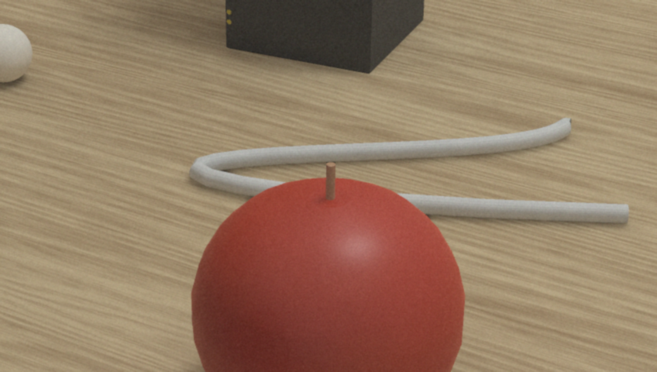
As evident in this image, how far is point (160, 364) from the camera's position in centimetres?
45.1

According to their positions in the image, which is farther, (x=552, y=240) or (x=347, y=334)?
(x=552, y=240)

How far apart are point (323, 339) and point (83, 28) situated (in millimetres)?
354

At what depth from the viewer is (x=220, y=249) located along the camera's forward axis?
397 millimetres

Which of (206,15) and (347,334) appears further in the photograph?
(206,15)

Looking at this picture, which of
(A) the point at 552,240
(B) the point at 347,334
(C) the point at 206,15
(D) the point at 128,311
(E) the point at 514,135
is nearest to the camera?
(B) the point at 347,334

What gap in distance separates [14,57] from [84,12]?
0.093 meters

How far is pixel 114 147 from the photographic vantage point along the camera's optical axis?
0.581 meters

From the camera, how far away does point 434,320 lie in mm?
389

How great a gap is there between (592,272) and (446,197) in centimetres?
6.2

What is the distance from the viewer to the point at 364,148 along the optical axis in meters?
0.571

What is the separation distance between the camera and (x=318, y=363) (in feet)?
1.241

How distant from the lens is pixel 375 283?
380 mm

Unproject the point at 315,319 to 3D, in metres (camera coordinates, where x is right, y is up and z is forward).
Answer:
(-0.003, -0.034, 0.377)

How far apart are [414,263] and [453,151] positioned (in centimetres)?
19.2

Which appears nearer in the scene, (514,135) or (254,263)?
(254,263)

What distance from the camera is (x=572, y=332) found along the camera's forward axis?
1.543 feet

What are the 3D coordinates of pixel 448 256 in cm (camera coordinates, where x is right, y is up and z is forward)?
(3.3, -1.9, 40.3)

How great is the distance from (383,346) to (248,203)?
0.059 meters

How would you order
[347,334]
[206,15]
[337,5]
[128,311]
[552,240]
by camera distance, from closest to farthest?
[347,334], [128,311], [552,240], [337,5], [206,15]

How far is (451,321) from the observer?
1.297 ft

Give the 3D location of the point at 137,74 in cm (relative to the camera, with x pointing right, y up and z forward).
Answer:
(-8.4, 4.9, 64.6)

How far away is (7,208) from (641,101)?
271 millimetres
